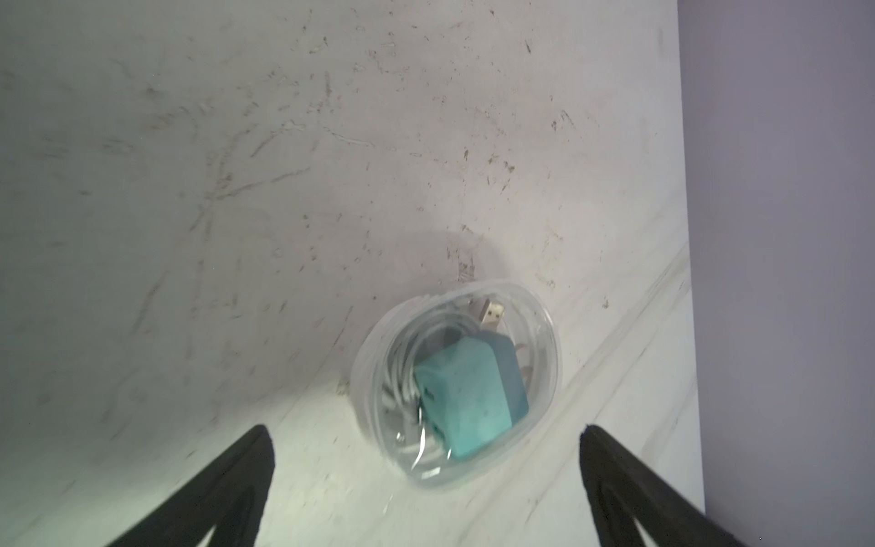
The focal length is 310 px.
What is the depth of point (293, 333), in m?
0.132
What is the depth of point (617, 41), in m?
0.296
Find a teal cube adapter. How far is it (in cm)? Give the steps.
Position in the image: (473, 393)
Opposite edges: (447, 346), (501, 435)
Apparent size = √((501 - 447)² + (435 - 346)²) = 104 px
Actual size ≈ 4.6 cm
Distance = focal length · actual size / apparent size = 310 · 4.6 / 104 = 13.7 cm
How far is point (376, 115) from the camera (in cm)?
15.7
